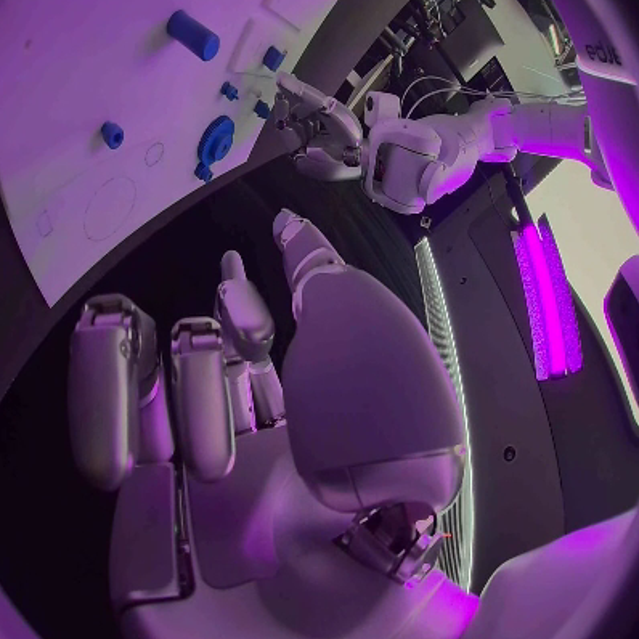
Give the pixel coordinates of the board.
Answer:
[74,61]

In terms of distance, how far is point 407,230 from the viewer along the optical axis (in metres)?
2.623

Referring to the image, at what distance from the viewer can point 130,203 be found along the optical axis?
6.10 inches

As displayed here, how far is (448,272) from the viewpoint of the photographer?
2003 millimetres

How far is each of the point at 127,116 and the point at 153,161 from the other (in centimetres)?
6.5

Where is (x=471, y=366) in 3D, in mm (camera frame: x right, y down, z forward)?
(1062, 276, 1317)

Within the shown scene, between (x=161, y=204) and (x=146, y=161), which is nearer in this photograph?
(x=146, y=161)

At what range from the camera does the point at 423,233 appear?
2.619 meters

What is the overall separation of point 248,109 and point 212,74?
4.64 inches

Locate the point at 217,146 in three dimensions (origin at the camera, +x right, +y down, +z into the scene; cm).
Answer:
(-12.5, -17.5, 21.8)

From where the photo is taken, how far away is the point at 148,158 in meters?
0.141

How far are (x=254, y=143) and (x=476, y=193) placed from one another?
9.946 feet

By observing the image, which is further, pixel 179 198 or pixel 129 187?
pixel 179 198

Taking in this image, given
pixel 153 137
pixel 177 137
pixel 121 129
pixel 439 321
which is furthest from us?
pixel 439 321

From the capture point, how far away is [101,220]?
0.128 meters

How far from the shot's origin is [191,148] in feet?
0.643

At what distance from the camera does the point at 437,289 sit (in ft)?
6.619

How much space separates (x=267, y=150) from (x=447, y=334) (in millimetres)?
1736
